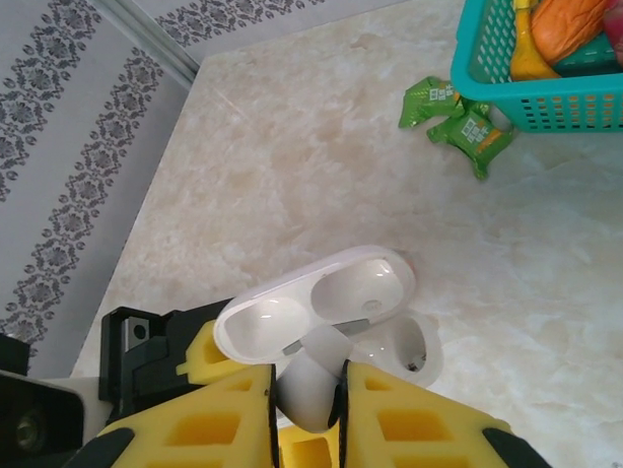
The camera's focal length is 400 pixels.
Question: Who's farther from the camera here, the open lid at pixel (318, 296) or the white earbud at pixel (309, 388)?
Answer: the open lid

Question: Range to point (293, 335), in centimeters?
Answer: approximately 11.7 centimetres

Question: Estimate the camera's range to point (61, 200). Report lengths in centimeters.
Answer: approximately 63.2 centimetres

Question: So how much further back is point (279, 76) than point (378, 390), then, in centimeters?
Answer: approximately 54.4 centimetres

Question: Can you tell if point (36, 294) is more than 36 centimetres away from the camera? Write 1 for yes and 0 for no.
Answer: 1

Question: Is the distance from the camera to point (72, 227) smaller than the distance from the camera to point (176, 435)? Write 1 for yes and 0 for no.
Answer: 0

